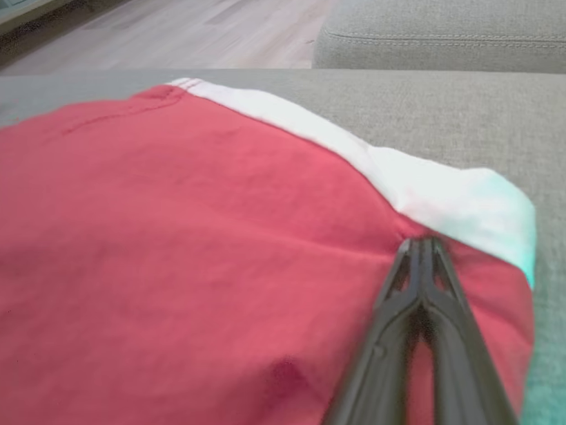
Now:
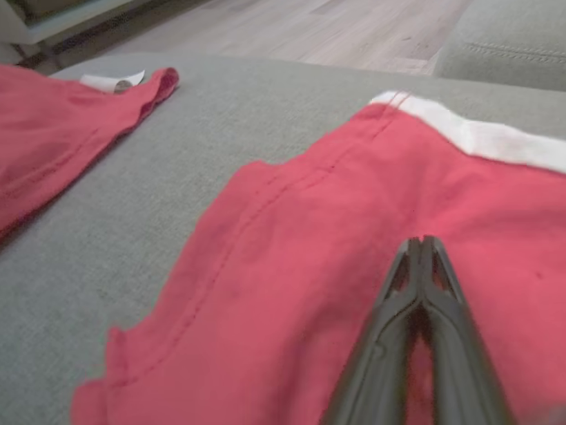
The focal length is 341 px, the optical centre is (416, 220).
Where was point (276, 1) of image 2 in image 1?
[166, 14]
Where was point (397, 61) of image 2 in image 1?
[300, 65]
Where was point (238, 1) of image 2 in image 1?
[124, 17]
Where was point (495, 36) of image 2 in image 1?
[359, 25]
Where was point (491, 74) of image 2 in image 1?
[361, 63]
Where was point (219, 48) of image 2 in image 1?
[103, 69]
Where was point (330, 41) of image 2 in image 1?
[228, 51]
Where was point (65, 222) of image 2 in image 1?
out of view
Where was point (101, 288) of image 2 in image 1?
out of view
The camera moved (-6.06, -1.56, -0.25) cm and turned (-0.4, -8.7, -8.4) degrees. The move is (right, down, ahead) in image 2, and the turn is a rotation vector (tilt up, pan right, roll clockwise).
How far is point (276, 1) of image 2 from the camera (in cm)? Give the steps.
Same point in image 1: (166, 14)
Lens distortion: too large to triangulate
Depth: about 165.5 cm
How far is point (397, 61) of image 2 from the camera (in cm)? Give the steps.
Same point in image 1: (300, 65)
Lens distortion: small
With the camera's turn undone = (300, 65) rotated by (0.4, 8.7, 8.4) degrees = (378, 56)
Shift in x = 378 - 397 = -19 px
Pixels from centre = 378 - 416 = -38 px
Depth = (focal length * move right - pixels from centre * move ahead) / shift = (341 * (-6.06) - (-38) * (-0.25)) / (-19) = (-2066.46 - 9.5) / (-19) = -2075.96 / (-19) = 109.3 cm
